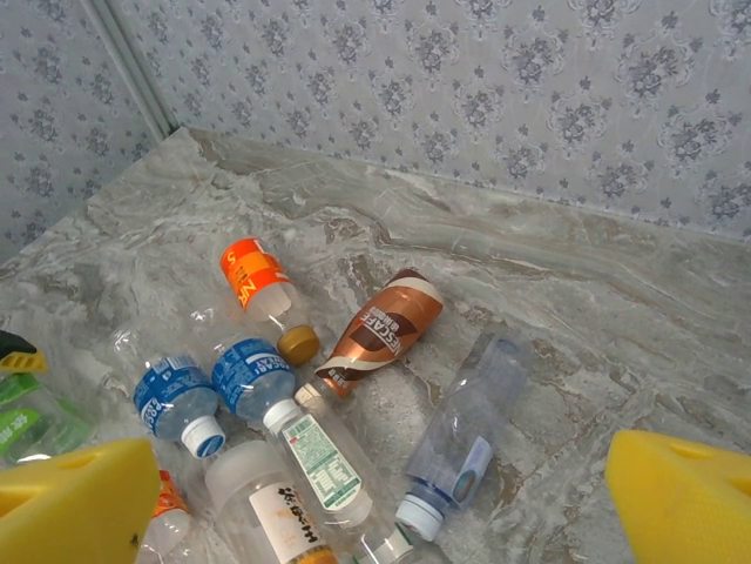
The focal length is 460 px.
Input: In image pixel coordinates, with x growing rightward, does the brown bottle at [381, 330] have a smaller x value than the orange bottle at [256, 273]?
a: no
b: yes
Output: a
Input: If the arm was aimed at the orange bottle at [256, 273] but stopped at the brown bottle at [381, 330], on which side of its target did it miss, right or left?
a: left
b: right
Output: b
